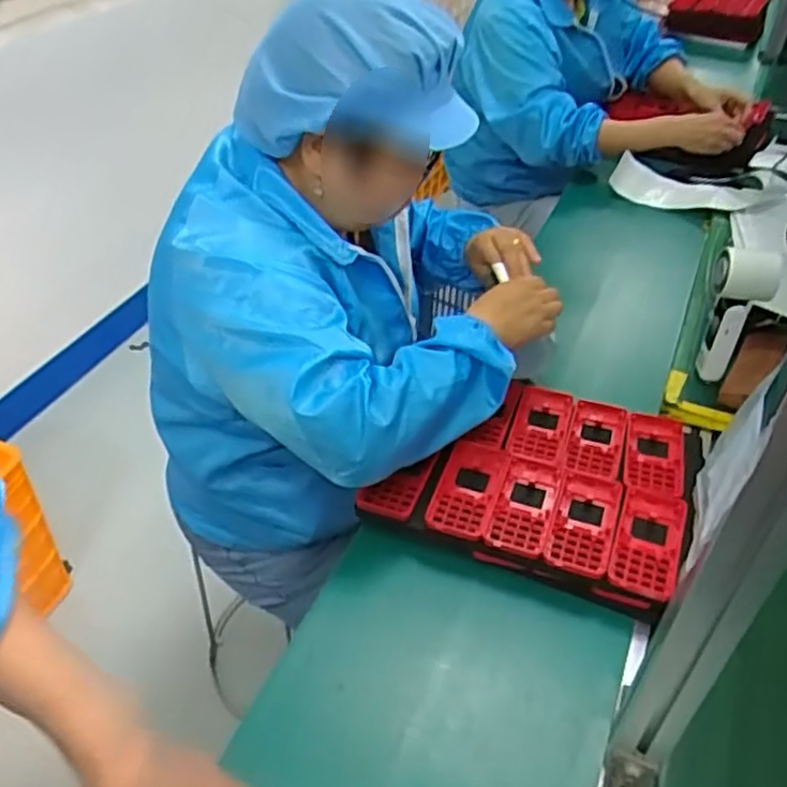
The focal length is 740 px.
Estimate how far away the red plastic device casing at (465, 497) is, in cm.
80.0
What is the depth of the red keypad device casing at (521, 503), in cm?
80.4
